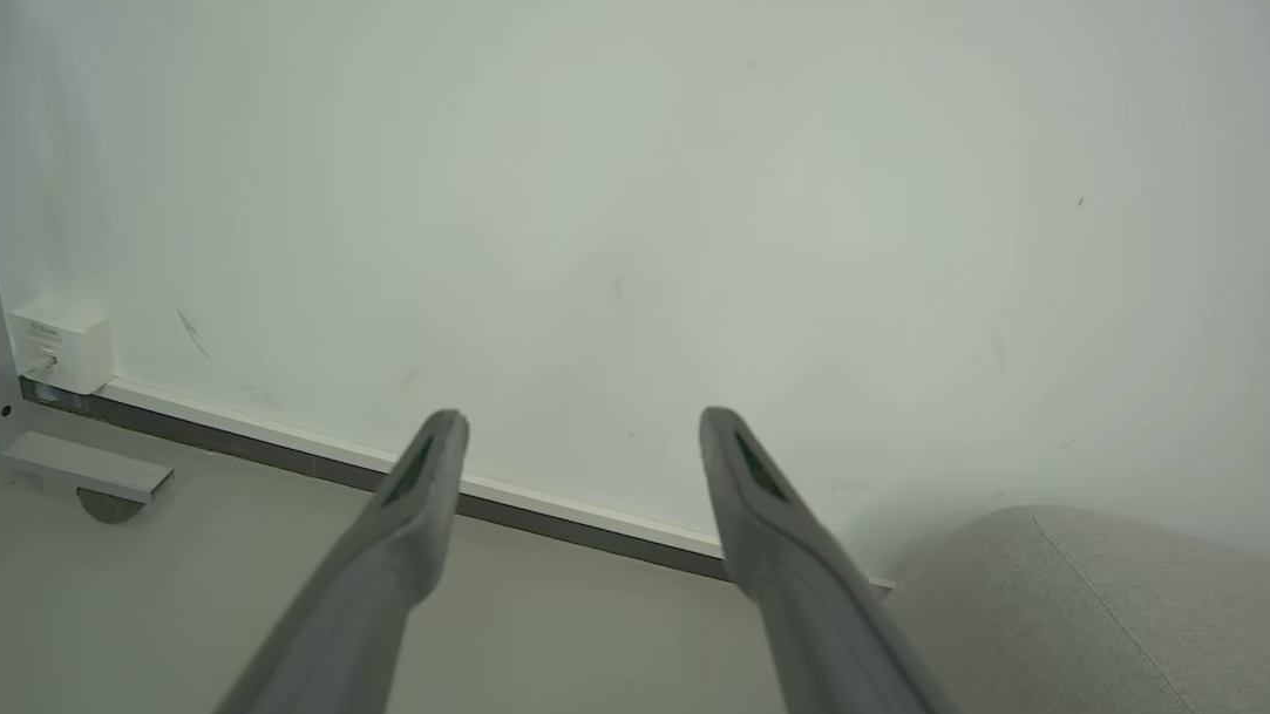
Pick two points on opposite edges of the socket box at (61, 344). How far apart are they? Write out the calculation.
Actual size: about 10.8 cm
Endpoints: (59, 298), (64, 390)
Size in the image = sqrt((64 - 59)^2 + (390 - 298)^2) = 92 px
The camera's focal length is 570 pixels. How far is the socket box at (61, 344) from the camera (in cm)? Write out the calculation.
Distance = focal length * actual size / size in the image = 570 * 10.8 / 92 = 66.9 cm
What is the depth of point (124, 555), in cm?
60.2
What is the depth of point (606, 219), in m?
0.582
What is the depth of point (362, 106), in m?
0.544
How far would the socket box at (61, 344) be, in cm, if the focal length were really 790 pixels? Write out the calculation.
Distance = focal length * actual size / size in the image = 790 * 10.8 / 92 = 92.7 cm
